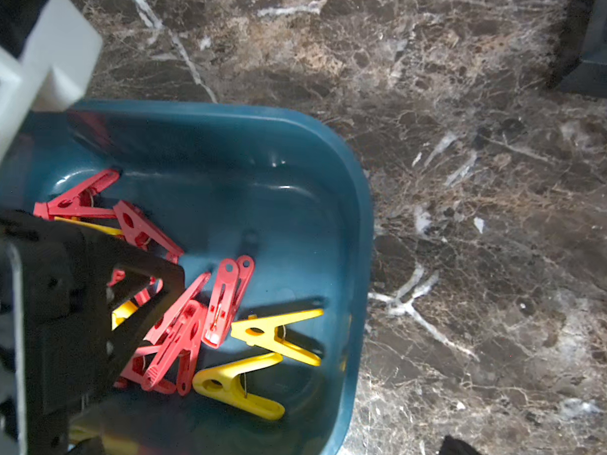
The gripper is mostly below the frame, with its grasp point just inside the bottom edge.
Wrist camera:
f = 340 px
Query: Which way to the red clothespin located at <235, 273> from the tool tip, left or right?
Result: Left.
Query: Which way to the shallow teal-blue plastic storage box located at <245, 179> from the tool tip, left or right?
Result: Left.
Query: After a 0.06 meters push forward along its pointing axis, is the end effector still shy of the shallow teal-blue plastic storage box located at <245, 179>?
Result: Yes.
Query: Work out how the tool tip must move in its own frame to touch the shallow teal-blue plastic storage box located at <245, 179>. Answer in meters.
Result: 0.017 meters to the left, then 0.035 meters up, then 0.153 meters forward.
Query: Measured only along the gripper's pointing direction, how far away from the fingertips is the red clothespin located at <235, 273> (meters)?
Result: About 0.115 meters.
